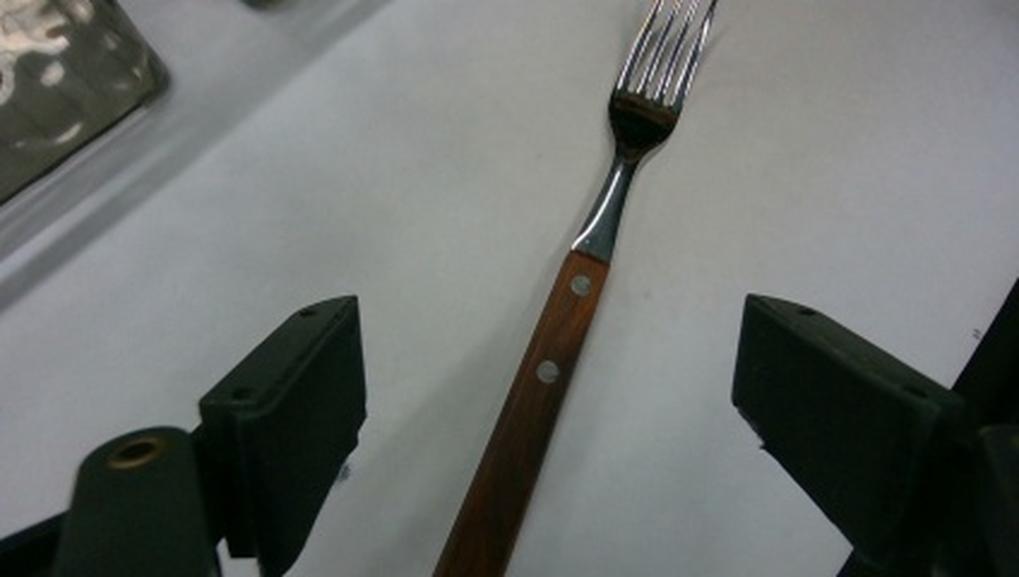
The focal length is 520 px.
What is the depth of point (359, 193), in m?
0.162
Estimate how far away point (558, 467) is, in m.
0.144
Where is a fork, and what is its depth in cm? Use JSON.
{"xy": [652, 85], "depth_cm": 18.1}
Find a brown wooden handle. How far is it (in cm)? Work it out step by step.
Location: (481, 534)
Edges: (502, 412), (551, 432)
Apparent span = sqrt((551 - 502)**2 + (432 - 412)**2) = 53 px
Real span ~ 1.4 cm
Distance = focal length * real span / apparent span = 520 * 1.4 / 53 = 13.7 cm
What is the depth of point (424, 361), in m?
0.149
